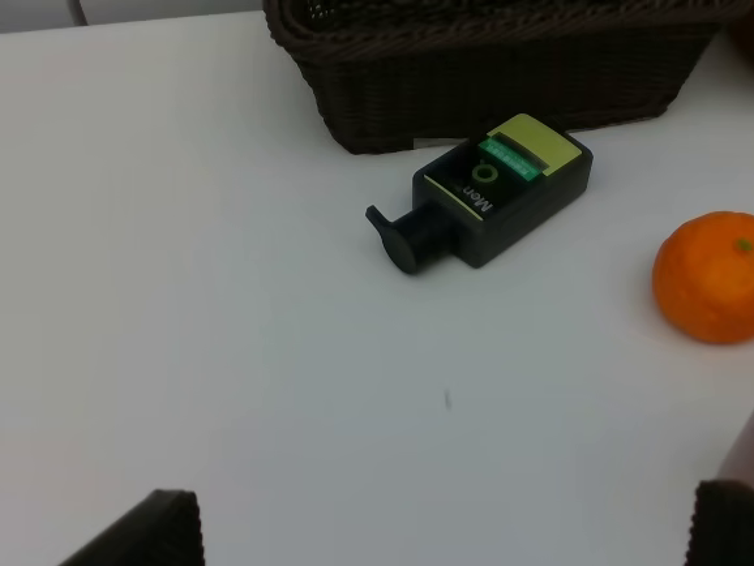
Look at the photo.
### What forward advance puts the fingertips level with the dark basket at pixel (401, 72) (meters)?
0.388 meters

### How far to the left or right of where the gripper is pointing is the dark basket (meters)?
left: 0.015 meters

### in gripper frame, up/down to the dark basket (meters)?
up: 0.024 meters

